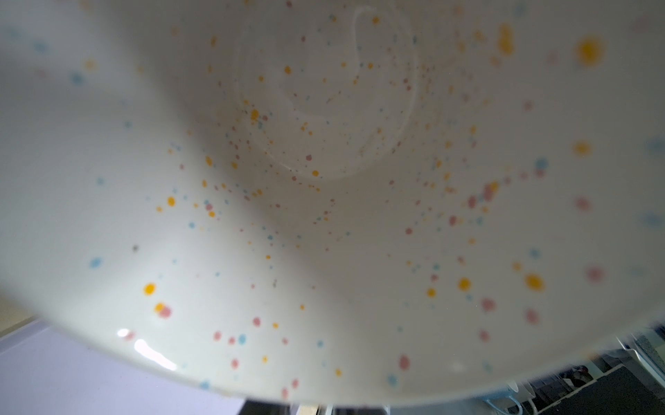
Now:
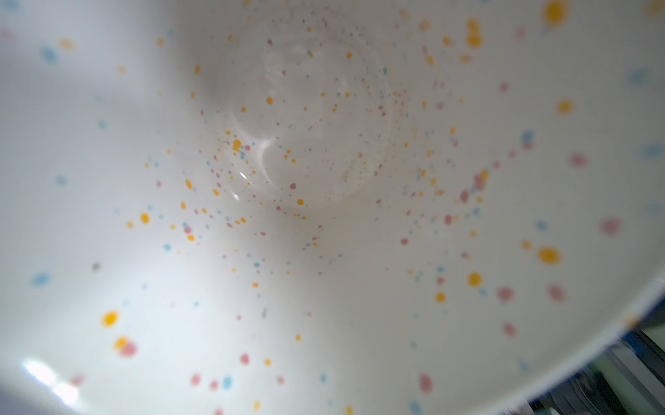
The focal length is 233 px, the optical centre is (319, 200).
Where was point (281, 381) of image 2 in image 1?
moved
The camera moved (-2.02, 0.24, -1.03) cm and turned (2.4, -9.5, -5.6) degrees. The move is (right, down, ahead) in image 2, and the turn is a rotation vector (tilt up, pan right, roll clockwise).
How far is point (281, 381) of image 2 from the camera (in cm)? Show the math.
In image 1: it moved, so can't triangulate
Depth by eye: about 5.5 cm
